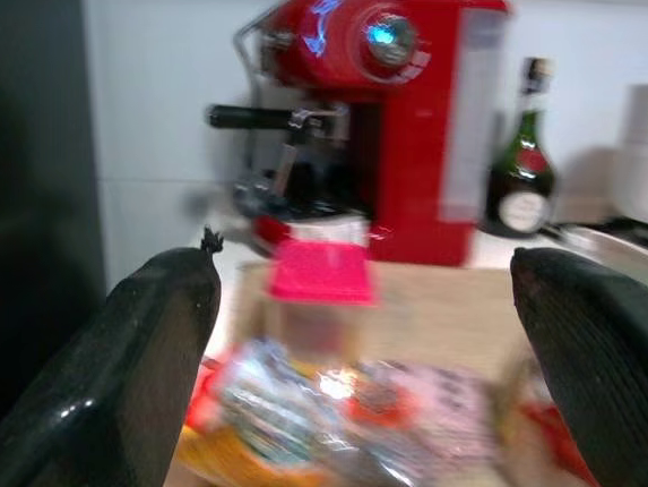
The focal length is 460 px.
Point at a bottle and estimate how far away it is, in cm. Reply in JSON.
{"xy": [518, 210], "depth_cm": 60.7}
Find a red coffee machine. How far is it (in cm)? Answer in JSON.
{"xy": [395, 68], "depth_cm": 44.0}
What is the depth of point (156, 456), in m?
0.070
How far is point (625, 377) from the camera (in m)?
0.065
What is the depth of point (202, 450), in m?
0.172
